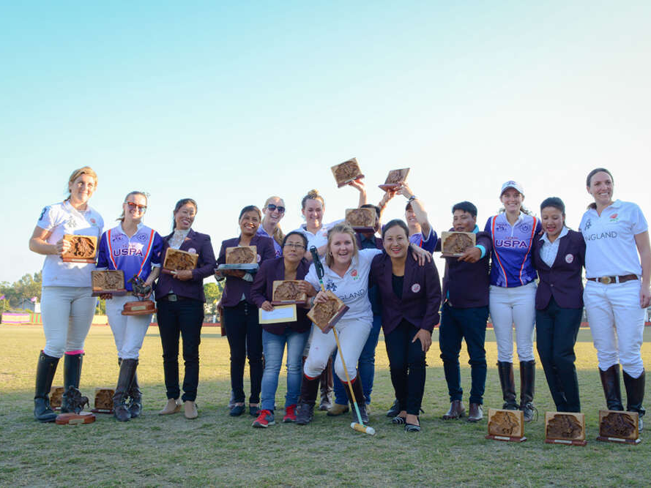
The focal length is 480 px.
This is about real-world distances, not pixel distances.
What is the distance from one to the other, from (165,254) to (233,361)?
57.3 inches

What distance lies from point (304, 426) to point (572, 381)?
2677mm

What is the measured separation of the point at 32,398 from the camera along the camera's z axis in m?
6.74

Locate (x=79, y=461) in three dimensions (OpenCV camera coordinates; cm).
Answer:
(-186, 165, 373)

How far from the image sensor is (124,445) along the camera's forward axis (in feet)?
13.8

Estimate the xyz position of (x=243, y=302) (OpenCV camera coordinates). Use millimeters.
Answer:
(-945, 678, 5632)

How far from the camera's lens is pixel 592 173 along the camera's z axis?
5.03 meters

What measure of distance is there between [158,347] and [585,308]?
16.4 metres

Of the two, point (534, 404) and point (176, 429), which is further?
point (534, 404)

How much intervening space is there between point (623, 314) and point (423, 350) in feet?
6.24

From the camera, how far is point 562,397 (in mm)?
4791

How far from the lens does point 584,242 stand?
193 inches

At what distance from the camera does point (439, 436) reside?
14.5 feet

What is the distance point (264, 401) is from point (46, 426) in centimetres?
220

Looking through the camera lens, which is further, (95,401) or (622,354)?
(95,401)

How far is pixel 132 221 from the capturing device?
582 centimetres

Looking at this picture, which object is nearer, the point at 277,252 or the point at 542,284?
the point at 542,284

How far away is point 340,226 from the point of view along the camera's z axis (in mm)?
5193

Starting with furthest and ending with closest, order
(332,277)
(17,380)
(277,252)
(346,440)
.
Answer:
(17,380), (277,252), (332,277), (346,440)

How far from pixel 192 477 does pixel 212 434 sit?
1.28 meters

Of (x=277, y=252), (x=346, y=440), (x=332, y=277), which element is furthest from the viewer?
(x=277, y=252)

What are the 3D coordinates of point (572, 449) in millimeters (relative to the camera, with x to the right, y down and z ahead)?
(2016, 1682, 3893)

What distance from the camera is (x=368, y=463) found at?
3.60m
